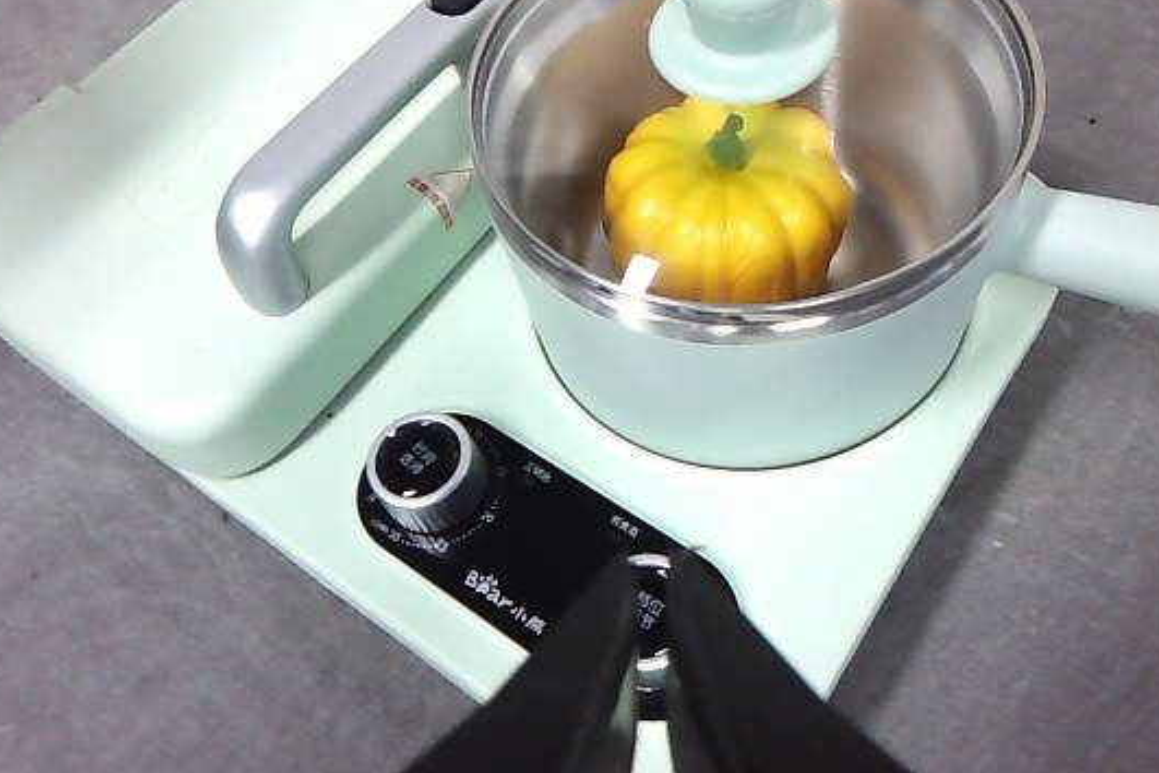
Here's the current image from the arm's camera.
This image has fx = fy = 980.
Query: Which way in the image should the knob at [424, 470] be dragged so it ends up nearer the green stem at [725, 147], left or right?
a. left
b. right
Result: b
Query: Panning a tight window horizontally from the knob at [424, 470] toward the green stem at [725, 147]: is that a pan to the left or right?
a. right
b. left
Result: a
